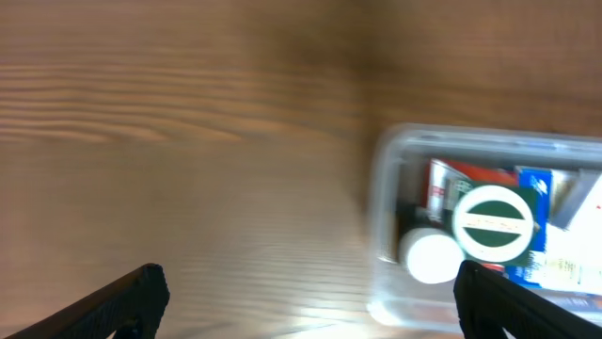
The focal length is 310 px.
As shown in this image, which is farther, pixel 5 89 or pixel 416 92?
pixel 5 89

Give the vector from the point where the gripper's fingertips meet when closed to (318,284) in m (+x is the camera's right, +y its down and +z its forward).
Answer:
(0.015, 0.078, 0.203)

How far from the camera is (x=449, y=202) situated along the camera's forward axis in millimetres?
238

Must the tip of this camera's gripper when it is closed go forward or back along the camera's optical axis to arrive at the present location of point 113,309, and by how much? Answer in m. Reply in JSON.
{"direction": "back", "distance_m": 0.025}

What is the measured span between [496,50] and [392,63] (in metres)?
0.100

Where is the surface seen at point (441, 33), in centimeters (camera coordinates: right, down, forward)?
(13.5, -13.3, 29.6)

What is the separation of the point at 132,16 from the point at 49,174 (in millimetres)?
185

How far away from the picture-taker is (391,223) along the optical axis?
11.61 inches

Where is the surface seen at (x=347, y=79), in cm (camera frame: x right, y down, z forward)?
(4.3, -8.9, 30.0)

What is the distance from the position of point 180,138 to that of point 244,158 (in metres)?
0.069

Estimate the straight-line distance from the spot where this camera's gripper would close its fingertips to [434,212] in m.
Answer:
0.194

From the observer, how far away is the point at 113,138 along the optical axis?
31.2 cm

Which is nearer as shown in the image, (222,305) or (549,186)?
(549,186)

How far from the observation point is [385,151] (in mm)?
297

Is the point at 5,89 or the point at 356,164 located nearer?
the point at 356,164

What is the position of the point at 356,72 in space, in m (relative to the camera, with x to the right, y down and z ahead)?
(0.051, -0.096, 0.300)

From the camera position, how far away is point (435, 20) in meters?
0.296

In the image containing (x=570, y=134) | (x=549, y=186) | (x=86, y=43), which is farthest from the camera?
(x=86, y=43)

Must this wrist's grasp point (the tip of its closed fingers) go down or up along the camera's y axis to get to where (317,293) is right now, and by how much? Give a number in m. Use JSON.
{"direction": "down", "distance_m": 0.087}

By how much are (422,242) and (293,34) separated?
0.230 m

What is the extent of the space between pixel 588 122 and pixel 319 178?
261 mm

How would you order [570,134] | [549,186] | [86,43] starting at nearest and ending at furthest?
[549,186] < [570,134] < [86,43]

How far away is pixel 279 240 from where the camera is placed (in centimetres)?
30.1

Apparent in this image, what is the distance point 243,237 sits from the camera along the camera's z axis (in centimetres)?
30.3

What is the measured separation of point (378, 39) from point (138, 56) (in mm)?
244

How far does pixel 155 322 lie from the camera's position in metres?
0.090

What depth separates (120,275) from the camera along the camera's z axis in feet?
1.012
